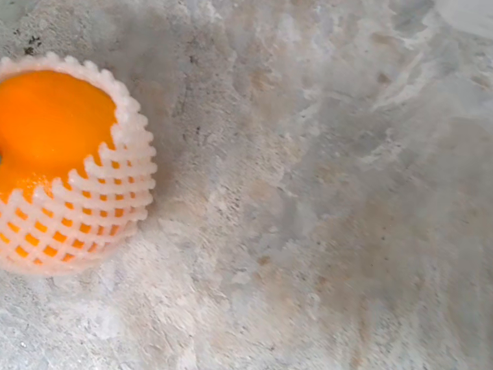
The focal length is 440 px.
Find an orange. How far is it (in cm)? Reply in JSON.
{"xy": [37, 124], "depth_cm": 16.8}
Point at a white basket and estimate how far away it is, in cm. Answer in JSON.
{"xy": [50, 235], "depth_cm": 16.3}
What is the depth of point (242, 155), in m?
0.207
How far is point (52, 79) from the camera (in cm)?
17.3
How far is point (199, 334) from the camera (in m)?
0.201
